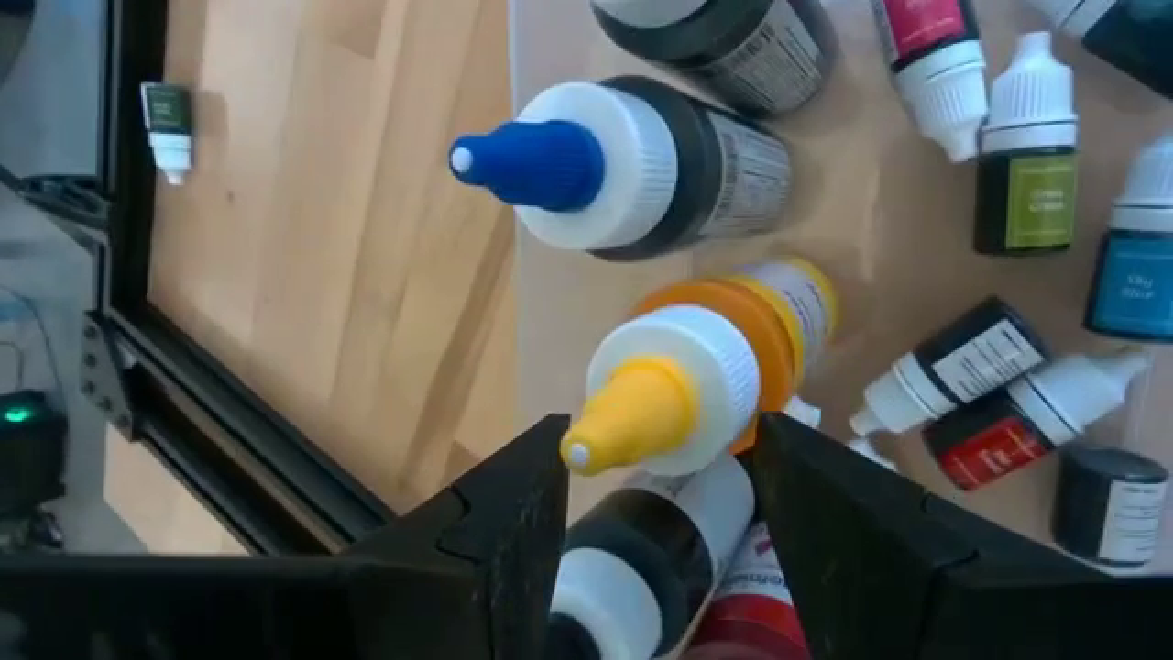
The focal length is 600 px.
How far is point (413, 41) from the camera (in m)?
0.231
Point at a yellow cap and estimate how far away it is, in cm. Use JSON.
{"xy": [636, 420], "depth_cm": 8.9}
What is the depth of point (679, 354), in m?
0.097
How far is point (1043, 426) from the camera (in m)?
0.140
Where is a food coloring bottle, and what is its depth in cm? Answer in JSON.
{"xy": [633, 171], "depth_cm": 9.3}
